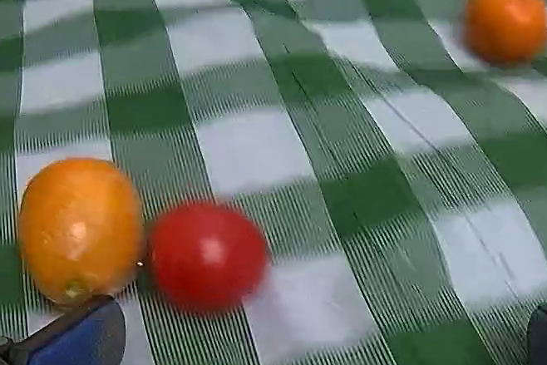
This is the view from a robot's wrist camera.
[request] Which direction, left or right, would you tug the orange fruit near column 80, row 214 to get it farther from the middle of the image?
(1) right (2) left
[reply] 2
[request] To push the red tomato-like fruit near column 204, row 252 closer to the orange fruit near column 80, row 214, which way in the camera image should the gripper shove it, left or right?
(1) right (2) left
[reply] 2
